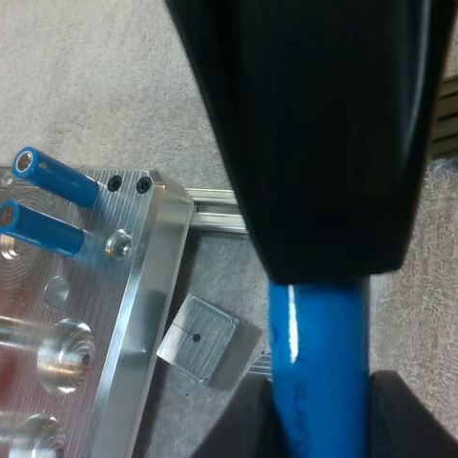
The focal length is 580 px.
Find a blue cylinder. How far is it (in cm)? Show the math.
Location: (33, 166)
Endpoints: (15, 157), (95, 197)
Apparent size = √((95 − 15)² + (197 − 157)²) = 89 px
Real size ≈ 4.8 cm
Depth = focal length × real size / apparent size = 580 × 4.8 / 89 = 31.3 cm
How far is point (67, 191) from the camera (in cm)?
33.2
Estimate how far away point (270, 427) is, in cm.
8.8
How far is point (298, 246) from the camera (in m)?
0.08
